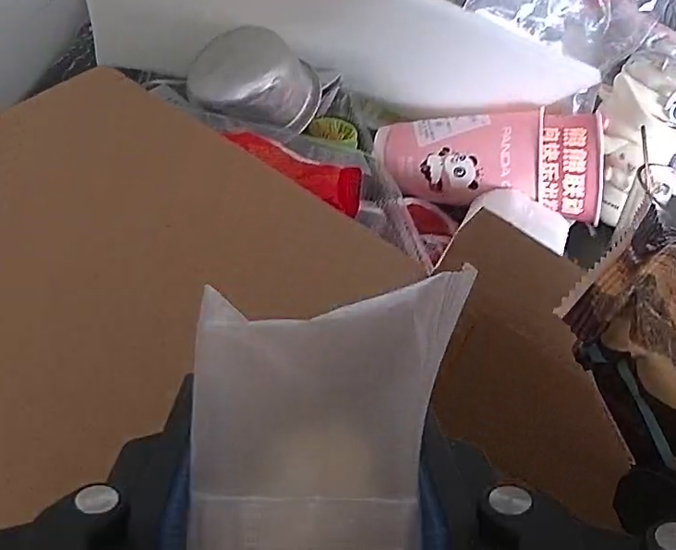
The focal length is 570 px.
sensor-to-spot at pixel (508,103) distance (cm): 40.5
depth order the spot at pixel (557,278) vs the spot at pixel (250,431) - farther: spot at pixel (557,278)
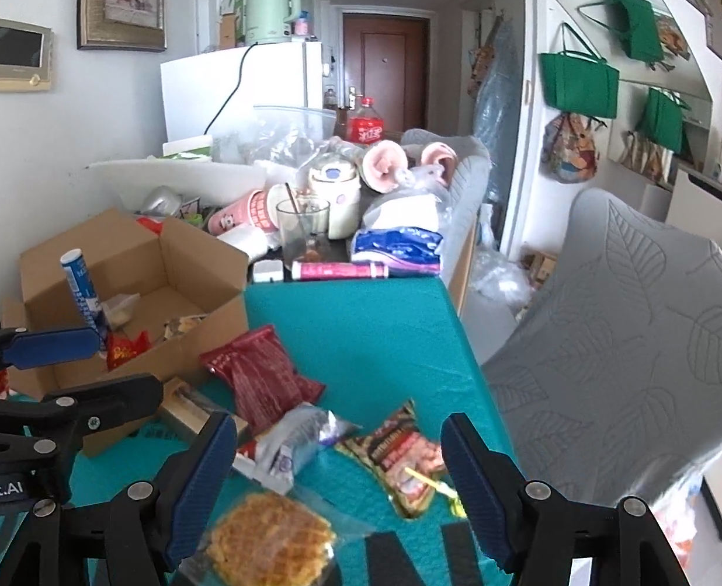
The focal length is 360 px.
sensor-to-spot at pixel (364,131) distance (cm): 85.7
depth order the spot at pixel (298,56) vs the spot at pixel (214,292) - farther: spot at pixel (298,56)
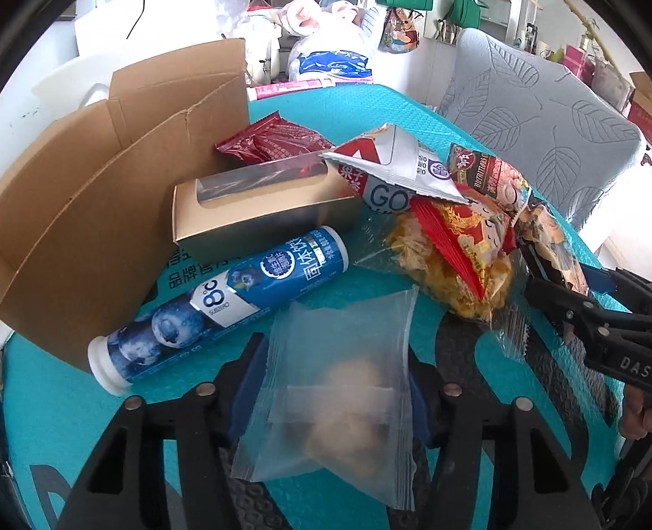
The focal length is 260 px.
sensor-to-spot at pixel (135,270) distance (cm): 12.2
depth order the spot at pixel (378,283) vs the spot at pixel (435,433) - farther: spot at pixel (378,283)
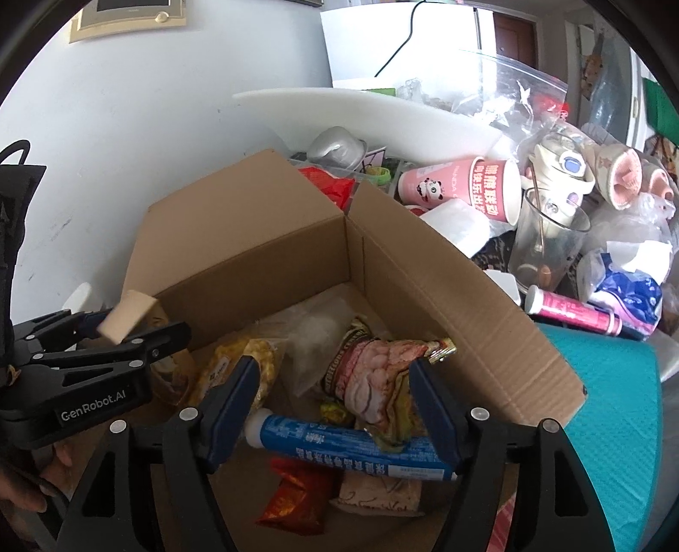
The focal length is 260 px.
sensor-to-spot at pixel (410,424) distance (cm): 12.6
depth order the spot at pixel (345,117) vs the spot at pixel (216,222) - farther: spot at pixel (345,117)
